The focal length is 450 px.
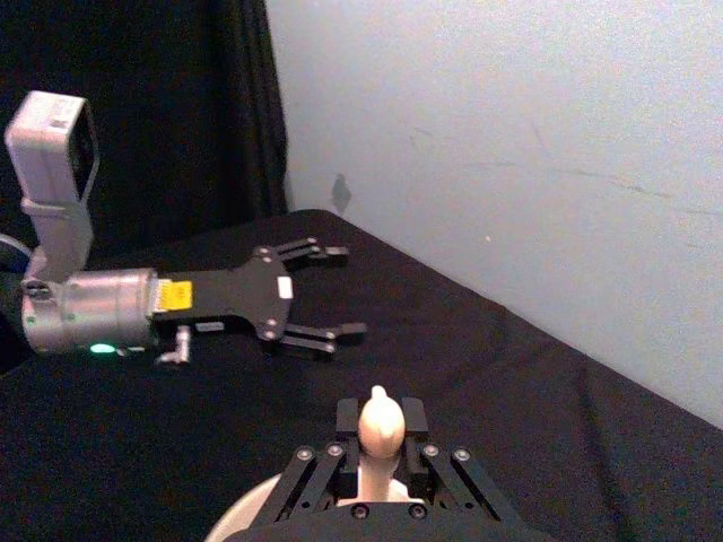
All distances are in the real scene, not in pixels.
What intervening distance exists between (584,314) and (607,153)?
159mm

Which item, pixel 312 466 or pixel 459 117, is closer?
pixel 312 466

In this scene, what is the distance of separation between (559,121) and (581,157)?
0.128 ft

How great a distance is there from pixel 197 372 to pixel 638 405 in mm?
418

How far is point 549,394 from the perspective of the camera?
0.40 m

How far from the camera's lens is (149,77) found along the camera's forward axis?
771mm

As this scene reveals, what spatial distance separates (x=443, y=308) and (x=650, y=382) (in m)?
0.22

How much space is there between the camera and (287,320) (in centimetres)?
31.5

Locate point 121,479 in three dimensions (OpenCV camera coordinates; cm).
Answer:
(-18.7, 16.4, 34.7)

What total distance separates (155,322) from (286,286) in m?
0.09

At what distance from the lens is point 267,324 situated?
30.6 cm

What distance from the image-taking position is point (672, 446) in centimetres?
34.3

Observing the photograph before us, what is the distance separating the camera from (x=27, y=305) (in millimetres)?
276

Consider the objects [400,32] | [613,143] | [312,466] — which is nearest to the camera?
[312,466]

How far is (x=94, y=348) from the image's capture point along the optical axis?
0.30 metres

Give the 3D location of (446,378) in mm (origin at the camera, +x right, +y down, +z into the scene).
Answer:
(84, 103, 425)

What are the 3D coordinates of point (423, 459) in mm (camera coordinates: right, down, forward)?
(19, 57, 135)

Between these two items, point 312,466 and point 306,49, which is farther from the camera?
point 306,49

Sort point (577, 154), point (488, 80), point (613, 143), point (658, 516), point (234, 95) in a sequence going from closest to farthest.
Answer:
1. point (658, 516)
2. point (613, 143)
3. point (577, 154)
4. point (488, 80)
5. point (234, 95)

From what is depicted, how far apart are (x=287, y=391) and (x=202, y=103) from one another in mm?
635

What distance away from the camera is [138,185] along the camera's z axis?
826 millimetres

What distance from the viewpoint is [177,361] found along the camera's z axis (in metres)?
0.29

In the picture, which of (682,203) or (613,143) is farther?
(613,143)
